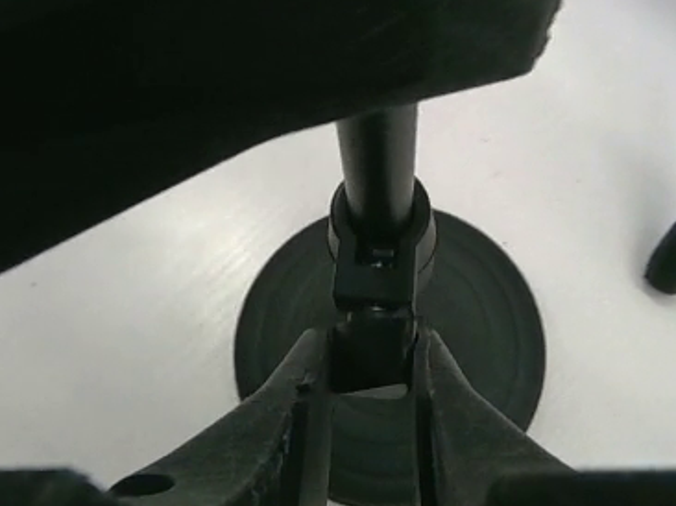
If I'm looking through this camera, how far away is pixel column 599, row 460?
=> 10 in
Work out how far pixel column 309, row 276 is from the camera's viewpoint.
=> 11 in
How far from the camera would you say pixel column 529, row 298 is?
=> 11 in
Which is closest to the camera between pixel column 320, row 76 and pixel column 235, row 338?
=> pixel column 320, row 76
Pixel column 228, row 209 is how far from the camera?
=> 12 in
From where this photo was taken, how far away is pixel column 632, row 202?
=> 12 in
